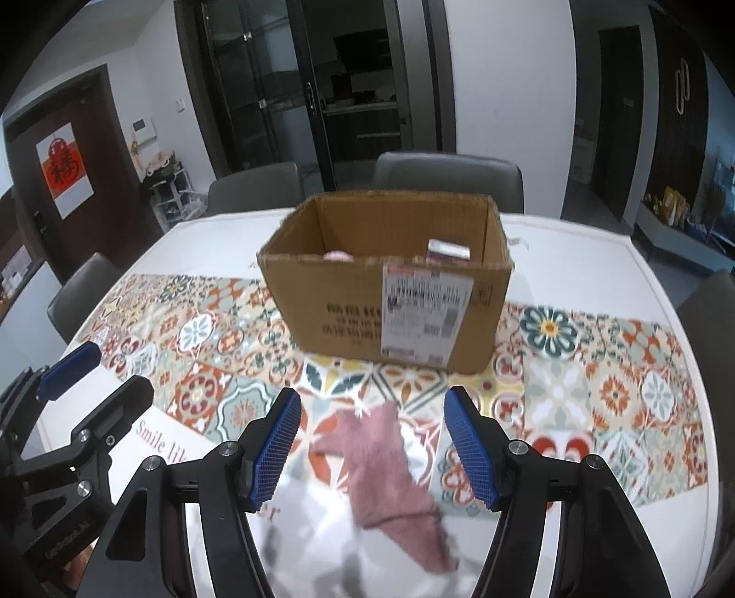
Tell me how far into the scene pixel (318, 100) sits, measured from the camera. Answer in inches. roughly 47.3 inches
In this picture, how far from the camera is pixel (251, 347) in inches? roughly 14.8 inches
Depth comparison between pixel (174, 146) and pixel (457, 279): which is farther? pixel (174, 146)
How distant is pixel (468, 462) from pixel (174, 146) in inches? roughly 93.6 inches
